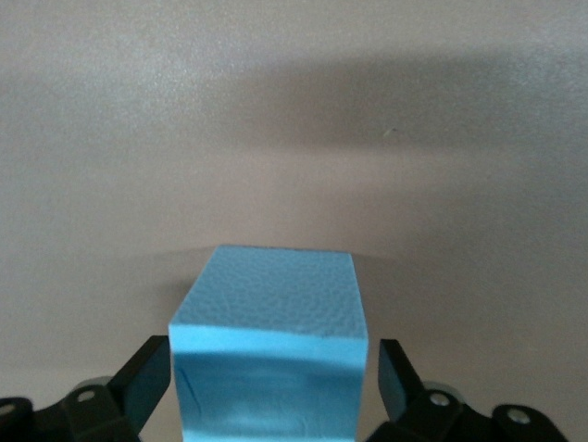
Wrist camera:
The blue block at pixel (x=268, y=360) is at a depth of 11 centimeters.
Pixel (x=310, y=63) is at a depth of 13 centimeters.
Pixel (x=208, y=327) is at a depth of 10 centimeters.
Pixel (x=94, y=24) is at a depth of 13 centimeters.
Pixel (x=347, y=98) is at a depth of 13 centimeters.
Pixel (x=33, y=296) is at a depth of 17 centimeters.
